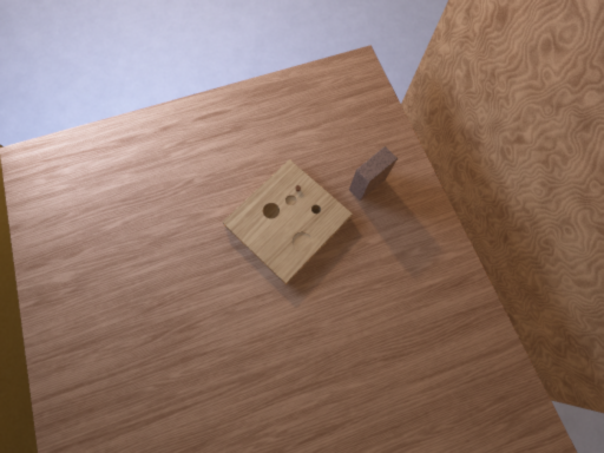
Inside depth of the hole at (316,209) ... 2 centimetres
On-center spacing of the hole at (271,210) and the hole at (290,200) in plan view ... 4 centimetres
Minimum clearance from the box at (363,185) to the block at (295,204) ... 4 centimetres
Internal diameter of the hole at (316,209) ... 2 centimetres
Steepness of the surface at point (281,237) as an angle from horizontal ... 0 degrees
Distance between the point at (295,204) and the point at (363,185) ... 14 centimetres
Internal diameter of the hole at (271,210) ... 3 centimetres
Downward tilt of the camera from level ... 73 degrees
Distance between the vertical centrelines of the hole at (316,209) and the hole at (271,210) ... 9 centimetres
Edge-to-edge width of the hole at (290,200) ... 2 centimetres
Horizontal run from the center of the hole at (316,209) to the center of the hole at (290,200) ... 5 centimetres
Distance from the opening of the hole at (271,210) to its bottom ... 2 centimetres
